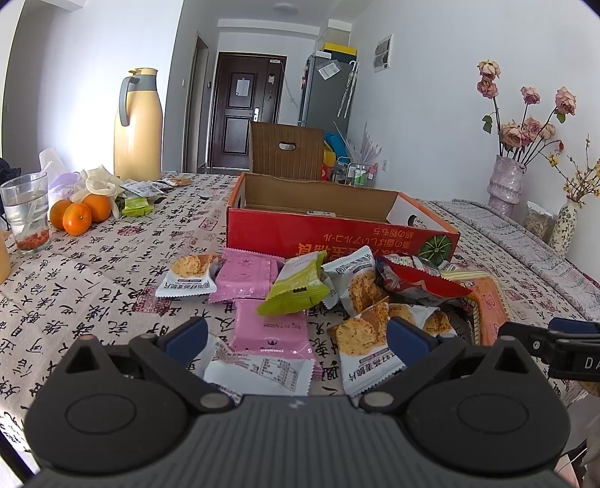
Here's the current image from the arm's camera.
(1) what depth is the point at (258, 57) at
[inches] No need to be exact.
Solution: Roughly 157 inches.
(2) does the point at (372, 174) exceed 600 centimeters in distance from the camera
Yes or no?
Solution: No
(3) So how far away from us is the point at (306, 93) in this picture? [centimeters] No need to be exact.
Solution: I'd say 289 centimeters.
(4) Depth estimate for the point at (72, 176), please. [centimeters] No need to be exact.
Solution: The depth is 41 centimeters.
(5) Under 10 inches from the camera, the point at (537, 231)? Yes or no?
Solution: No
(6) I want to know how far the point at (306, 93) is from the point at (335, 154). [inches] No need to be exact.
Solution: Roughly 35 inches in a straight line.
